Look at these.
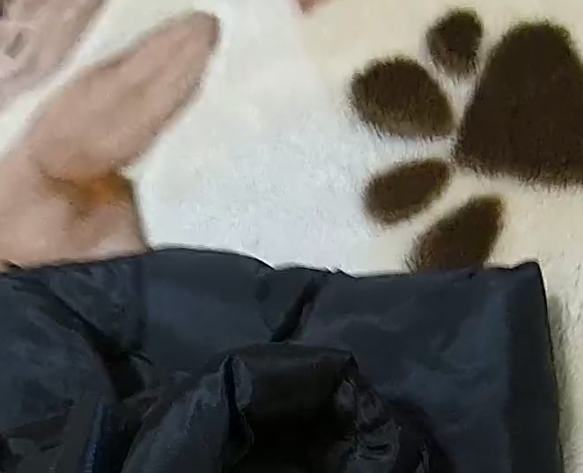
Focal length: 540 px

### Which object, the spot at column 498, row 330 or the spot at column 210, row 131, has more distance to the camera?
The spot at column 210, row 131.

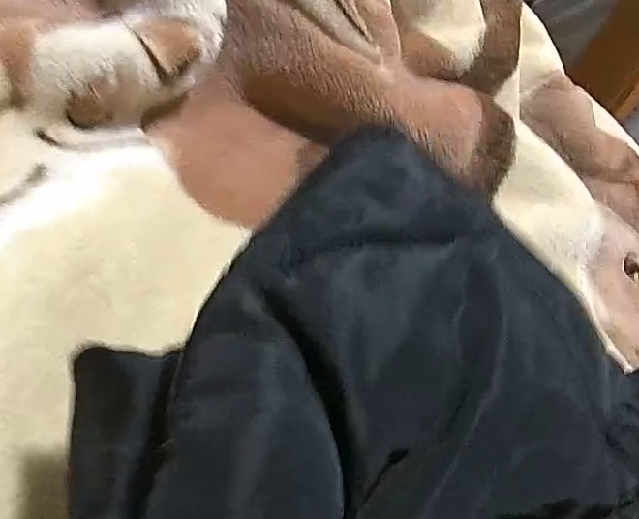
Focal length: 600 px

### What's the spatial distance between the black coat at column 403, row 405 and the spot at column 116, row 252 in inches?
~6 inches.

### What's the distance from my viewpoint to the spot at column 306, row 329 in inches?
~5 inches.

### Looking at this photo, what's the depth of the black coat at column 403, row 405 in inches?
~5 inches.

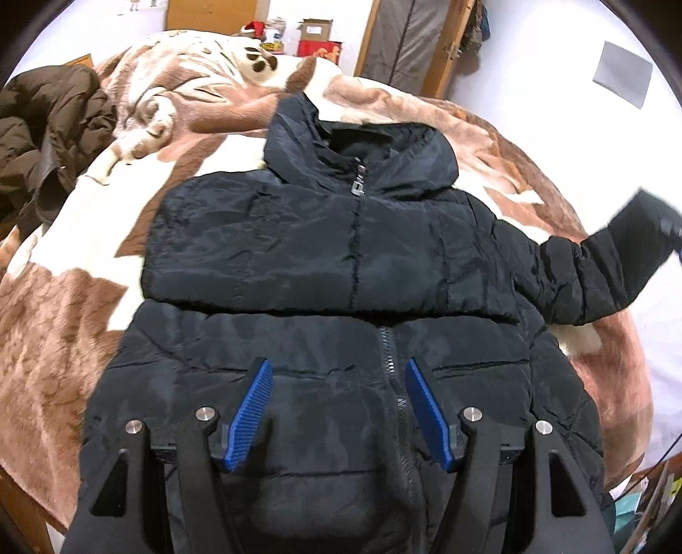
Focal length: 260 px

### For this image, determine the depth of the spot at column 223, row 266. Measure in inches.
~8 inches.

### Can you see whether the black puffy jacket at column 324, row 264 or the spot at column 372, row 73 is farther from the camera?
The spot at column 372, row 73.

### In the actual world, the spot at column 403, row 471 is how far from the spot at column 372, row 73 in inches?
~126 inches.

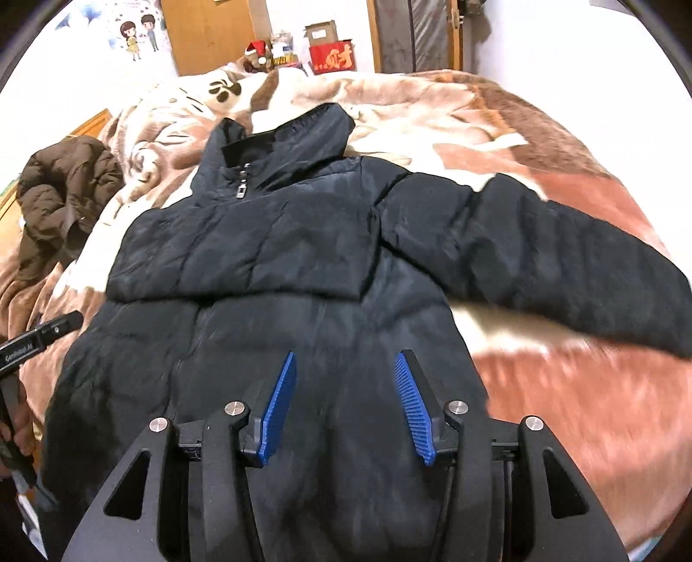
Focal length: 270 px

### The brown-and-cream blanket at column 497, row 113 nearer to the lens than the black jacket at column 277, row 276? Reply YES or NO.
NO.

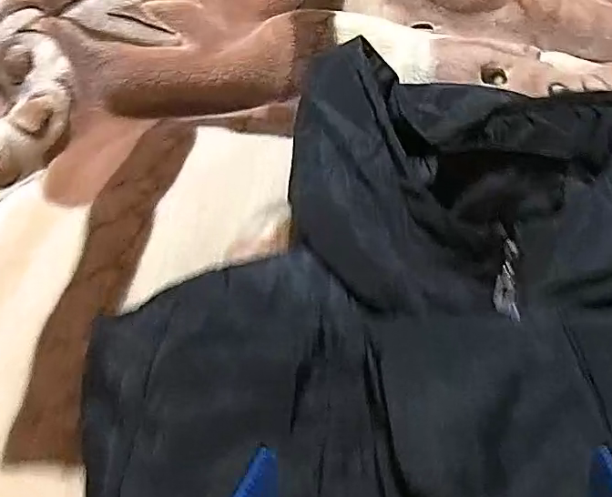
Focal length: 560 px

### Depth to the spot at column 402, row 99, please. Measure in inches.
~19 inches.

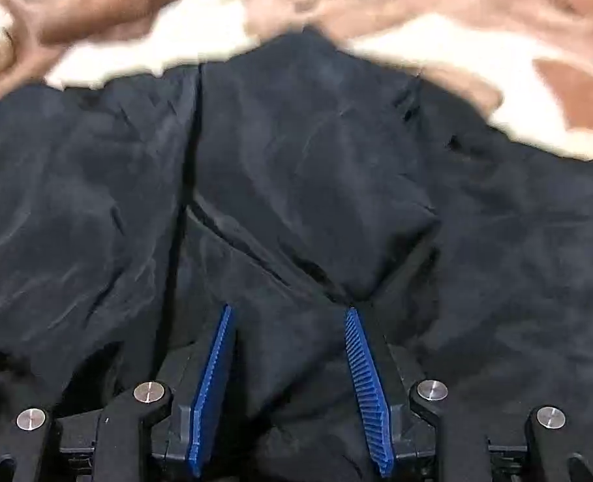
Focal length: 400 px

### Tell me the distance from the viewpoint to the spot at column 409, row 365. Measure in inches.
~3 inches.

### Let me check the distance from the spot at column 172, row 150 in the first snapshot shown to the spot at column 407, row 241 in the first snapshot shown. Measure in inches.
~5 inches.

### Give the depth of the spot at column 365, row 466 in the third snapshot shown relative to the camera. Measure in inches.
~6 inches.

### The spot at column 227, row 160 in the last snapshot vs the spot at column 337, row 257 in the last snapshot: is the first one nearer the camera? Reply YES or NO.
NO.

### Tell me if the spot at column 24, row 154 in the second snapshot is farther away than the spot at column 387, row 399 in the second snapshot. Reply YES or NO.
YES.

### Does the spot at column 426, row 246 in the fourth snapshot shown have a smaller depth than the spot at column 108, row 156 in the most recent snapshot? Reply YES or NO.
NO.

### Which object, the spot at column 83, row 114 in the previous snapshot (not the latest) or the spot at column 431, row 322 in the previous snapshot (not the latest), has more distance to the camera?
The spot at column 83, row 114 in the previous snapshot (not the latest).

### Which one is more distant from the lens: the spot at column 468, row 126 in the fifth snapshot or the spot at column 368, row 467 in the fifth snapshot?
The spot at column 468, row 126 in the fifth snapshot.

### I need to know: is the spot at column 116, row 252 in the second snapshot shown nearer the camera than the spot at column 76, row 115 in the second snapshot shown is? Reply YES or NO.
YES.

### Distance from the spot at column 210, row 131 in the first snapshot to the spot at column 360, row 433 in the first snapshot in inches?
~8 inches.

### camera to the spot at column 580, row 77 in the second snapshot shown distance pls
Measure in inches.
~106 inches.

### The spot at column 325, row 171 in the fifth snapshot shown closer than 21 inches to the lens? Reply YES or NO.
YES.

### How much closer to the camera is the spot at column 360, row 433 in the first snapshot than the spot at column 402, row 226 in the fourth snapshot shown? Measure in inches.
6 inches.

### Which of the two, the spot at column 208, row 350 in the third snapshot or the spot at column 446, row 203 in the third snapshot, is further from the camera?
The spot at column 446, row 203 in the third snapshot.

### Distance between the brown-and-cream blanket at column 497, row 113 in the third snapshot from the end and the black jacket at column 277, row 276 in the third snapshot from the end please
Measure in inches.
~24 inches.

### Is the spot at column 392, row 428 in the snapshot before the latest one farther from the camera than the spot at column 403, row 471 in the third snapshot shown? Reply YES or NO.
YES.

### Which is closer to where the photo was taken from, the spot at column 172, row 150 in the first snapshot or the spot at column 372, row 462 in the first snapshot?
The spot at column 372, row 462 in the first snapshot.

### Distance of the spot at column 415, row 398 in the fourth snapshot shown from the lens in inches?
~3 inches.

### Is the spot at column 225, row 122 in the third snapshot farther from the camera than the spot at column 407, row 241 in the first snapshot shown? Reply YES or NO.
YES.

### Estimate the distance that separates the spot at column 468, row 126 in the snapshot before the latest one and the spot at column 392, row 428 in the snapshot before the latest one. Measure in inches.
~11 inches.

